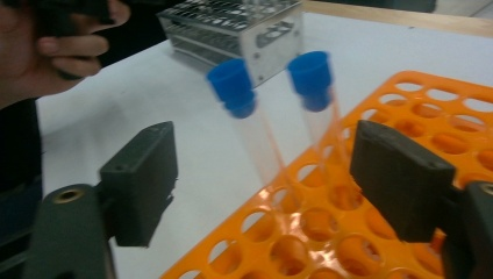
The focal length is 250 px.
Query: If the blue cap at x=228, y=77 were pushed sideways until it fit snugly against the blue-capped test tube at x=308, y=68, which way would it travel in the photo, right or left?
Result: right
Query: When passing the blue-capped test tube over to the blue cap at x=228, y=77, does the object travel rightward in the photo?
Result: no
